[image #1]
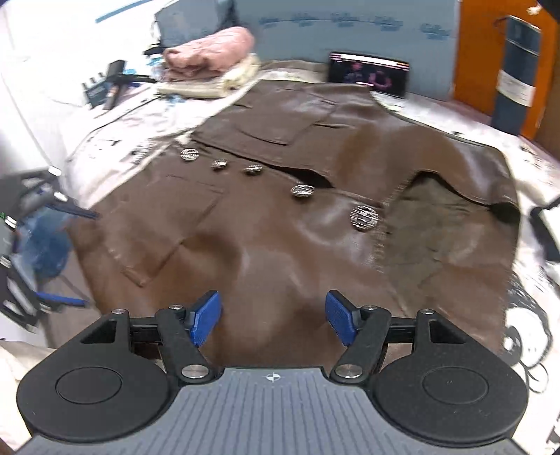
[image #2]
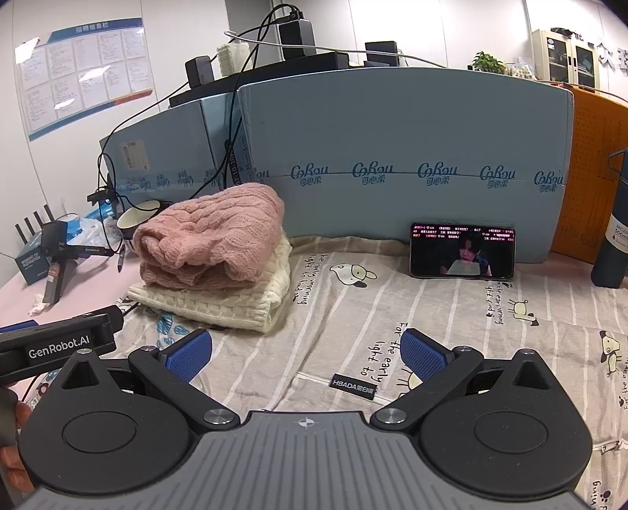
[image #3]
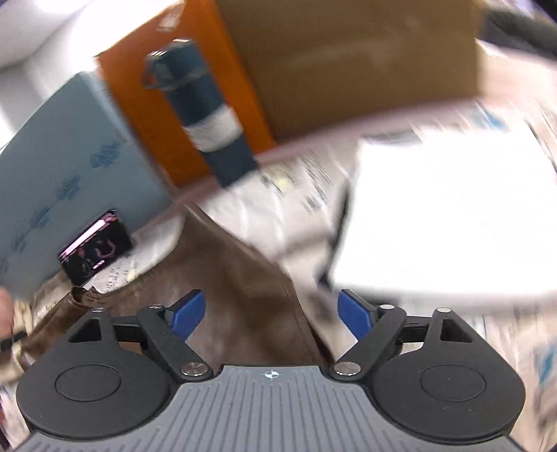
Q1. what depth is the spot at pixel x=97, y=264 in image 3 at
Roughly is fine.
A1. Around 0.38 meters.

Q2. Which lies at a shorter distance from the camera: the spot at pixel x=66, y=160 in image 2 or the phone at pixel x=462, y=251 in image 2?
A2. The phone at pixel x=462, y=251 in image 2 is closer.

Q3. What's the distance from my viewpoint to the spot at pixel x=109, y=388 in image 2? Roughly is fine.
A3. Depth: 0.06 meters.

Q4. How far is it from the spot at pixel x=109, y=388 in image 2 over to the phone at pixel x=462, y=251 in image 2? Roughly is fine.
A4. Around 0.41 meters.

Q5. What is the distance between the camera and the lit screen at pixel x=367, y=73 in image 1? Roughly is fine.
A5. I'd estimate 0.41 meters.

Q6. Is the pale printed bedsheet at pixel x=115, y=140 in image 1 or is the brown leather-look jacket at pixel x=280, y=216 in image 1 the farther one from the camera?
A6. The pale printed bedsheet is farther.

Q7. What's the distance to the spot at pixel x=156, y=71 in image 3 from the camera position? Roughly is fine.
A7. Somewhere near 0.24 meters.

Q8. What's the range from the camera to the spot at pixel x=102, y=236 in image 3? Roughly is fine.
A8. Maybe 0.37 meters.

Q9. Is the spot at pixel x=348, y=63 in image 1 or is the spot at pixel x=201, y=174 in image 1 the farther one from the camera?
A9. The spot at pixel x=348, y=63 in image 1 is further away.

